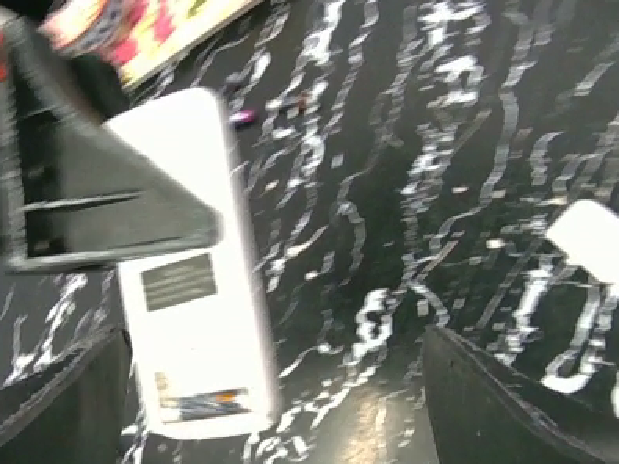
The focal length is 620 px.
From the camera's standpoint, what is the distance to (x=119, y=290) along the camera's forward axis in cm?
54.7

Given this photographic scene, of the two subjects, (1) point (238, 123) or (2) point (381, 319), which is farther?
(1) point (238, 123)

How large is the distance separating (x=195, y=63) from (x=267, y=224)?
202mm

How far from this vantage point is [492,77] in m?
0.466

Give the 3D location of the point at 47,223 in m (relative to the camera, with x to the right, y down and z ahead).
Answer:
(-0.104, -0.003, 0.240)

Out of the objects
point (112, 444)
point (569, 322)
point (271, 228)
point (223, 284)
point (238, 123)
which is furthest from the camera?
point (238, 123)

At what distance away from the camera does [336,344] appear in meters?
0.445

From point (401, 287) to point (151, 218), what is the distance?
9.78 inches

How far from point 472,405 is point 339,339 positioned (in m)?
0.337

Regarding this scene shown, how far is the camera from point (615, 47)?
1.427ft

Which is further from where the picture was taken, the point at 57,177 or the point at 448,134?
the point at 448,134

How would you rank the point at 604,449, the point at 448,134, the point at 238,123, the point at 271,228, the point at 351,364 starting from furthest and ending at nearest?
1. the point at 238,123
2. the point at 271,228
3. the point at 448,134
4. the point at 351,364
5. the point at 604,449

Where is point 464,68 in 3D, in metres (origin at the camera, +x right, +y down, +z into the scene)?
(0.117, -0.124, 0.478)

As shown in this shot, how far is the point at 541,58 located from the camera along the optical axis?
0.455 m

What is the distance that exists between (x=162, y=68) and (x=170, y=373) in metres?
0.454

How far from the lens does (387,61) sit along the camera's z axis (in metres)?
0.509

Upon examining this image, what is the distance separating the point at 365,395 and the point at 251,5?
1.247ft

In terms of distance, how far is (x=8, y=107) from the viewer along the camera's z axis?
23.7 cm

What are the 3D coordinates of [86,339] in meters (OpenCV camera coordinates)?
(-0.202, 0.097, 0.544)

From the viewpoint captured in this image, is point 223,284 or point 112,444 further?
point 223,284

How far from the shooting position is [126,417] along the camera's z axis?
49.8 cm

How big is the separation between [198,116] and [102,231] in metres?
0.057

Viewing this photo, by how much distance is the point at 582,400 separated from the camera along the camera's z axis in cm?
36.8
